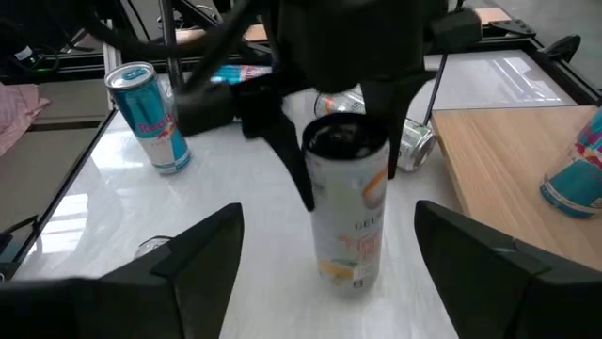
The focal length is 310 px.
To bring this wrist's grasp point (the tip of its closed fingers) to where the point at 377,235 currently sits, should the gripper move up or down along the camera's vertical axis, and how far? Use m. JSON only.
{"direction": "down", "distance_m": 0.033}

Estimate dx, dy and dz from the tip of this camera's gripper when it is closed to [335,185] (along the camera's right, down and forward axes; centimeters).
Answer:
(1.1, -0.7, 7.9)

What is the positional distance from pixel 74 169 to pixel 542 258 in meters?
0.519

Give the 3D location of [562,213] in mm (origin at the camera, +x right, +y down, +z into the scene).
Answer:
(241, 42, 275)

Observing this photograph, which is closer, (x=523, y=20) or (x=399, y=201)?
(x=399, y=201)

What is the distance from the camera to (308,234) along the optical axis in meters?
0.331

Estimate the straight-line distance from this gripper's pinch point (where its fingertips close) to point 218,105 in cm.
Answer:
8.6

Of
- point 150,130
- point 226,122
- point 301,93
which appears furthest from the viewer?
point 301,93

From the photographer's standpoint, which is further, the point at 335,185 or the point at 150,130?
the point at 150,130

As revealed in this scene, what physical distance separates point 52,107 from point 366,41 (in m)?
2.571

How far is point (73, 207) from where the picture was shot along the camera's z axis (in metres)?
0.382

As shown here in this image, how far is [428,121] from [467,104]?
10.9cm

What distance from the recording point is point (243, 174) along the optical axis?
0.398 meters

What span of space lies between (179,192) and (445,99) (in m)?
0.411

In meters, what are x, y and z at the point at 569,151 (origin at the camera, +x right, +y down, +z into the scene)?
(0.232, -0.014, 0.259)

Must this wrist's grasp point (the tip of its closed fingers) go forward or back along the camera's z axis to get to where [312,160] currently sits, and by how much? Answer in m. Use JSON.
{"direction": "forward", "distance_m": 0.077}

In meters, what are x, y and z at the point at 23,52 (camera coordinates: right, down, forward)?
(-0.532, -0.221, 0.583)

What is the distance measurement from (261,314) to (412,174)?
23.6cm

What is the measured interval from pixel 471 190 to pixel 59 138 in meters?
2.188

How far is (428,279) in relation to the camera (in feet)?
0.948

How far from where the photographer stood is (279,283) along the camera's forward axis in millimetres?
298

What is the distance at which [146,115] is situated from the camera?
0.336 m

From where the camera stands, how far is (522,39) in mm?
543

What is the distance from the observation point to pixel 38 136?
5.977ft

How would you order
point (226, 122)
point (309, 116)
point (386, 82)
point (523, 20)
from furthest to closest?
point (523, 20)
point (309, 116)
point (386, 82)
point (226, 122)

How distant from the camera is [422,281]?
11.34 inches
